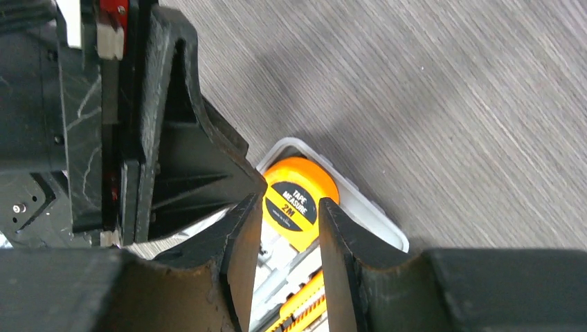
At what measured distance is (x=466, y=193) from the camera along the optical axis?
21.2 cm

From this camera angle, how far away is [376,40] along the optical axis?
8.24 inches

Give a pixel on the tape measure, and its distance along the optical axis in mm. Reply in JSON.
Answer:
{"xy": [299, 200], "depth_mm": 206}

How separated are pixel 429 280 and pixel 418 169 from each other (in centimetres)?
19.8

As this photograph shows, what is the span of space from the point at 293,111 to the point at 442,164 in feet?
0.38

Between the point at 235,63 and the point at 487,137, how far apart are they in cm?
19.3

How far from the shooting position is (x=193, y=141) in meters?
0.14

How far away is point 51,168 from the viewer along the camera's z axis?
110 millimetres

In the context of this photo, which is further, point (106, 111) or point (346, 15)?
point (346, 15)

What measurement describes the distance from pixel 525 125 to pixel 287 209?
0.556 feet

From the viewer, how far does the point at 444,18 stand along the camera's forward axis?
0.646ft

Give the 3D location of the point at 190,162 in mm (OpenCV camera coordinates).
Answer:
(-50, -2, 143)

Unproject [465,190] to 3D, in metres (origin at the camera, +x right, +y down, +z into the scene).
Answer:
(0.122, 0.017, 0.212)

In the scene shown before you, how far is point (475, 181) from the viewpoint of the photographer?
0.688ft

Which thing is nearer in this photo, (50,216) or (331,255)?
(331,255)

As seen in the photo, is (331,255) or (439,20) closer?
(331,255)

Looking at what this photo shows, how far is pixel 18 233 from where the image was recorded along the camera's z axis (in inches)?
12.58

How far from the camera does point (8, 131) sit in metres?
0.10
